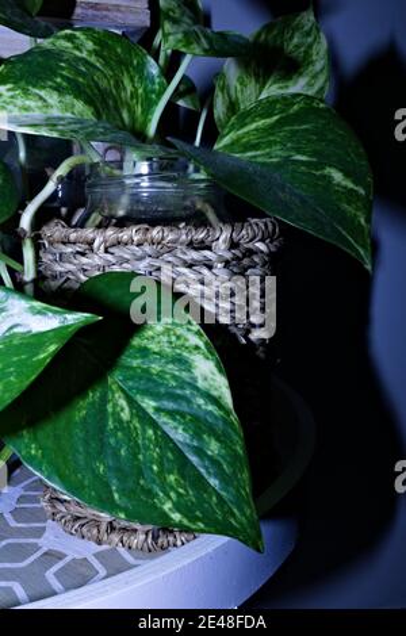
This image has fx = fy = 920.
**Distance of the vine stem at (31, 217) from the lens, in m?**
The camera is 0.45 m from the vine stem at (31, 217).

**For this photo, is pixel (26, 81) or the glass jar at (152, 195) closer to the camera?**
Pretty sure it's pixel (26, 81).

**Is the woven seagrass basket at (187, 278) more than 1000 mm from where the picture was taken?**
No.

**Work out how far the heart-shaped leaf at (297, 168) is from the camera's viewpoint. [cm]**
Depth: 38 cm.

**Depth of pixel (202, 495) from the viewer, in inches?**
Somewhere near 14 in.

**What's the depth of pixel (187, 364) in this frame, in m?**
Estimated at 0.38 m.

